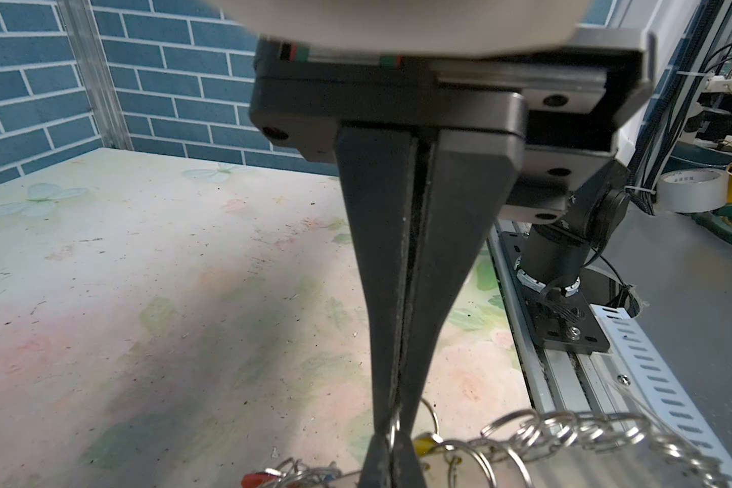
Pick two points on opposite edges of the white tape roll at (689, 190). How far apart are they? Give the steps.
Actual span: about 7.2 cm
Edge pixels: (692, 169), (692, 212)
Span in pixels = 212 - 169 = 43 px
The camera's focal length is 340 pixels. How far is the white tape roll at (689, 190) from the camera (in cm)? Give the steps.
Distance from the camera = focal length * actual span / span in pixels = 340 * 7.2 / 43 = 56.9 cm
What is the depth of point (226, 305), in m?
0.331
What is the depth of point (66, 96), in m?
0.597
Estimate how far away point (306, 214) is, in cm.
49.1
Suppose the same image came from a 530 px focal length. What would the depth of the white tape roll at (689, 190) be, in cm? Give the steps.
Distance from the camera = focal length * actual span / span in pixels = 530 * 7.2 / 43 = 88.7 cm
